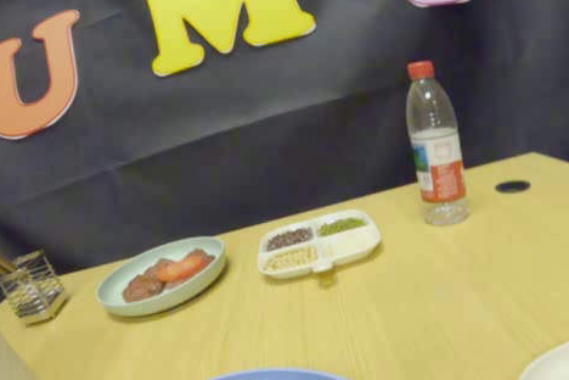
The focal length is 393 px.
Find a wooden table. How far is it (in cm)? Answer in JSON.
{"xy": [463, 312], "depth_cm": 32.9}
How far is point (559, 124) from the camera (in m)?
0.833
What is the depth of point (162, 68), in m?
0.732
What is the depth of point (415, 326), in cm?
32.8
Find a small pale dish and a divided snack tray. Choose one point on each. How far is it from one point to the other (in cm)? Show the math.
Small pale dish: pixel (162, 275), depth ~ 54.2 cm
Divided snack tray: pixel (320, 244), depth ~ 53.7 cm
Gap across the image ~ 24.3 cm
Depth gap = 54.2 - 53.7 = 0.5 cm
Total distance = sqrt(gap across the image**2 + depth gap**2) = sqrt(24.3**2 + 0.5**2) = 24.3 cm
